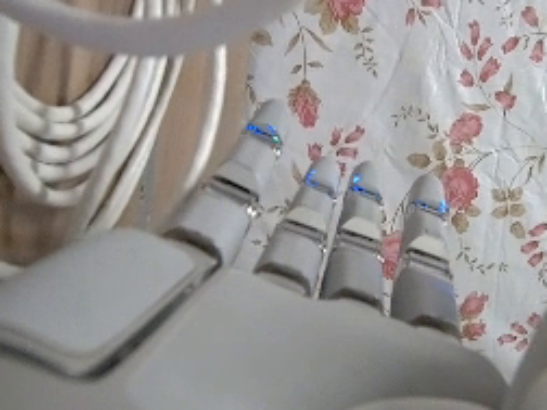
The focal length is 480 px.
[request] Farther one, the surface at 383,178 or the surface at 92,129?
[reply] surface at 383,178
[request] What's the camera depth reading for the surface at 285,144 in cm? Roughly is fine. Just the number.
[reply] 56
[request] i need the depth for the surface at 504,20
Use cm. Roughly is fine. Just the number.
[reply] 50
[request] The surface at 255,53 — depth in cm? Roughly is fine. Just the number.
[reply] 55
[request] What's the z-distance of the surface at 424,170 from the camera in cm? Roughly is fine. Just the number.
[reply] 55
